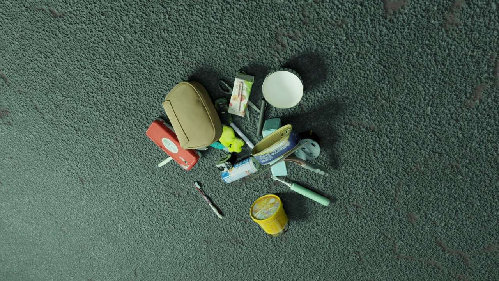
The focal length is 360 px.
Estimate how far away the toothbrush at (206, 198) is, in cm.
135.1
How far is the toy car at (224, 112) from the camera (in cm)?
111.9
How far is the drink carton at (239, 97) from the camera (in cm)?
105.9
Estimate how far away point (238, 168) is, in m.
1.192
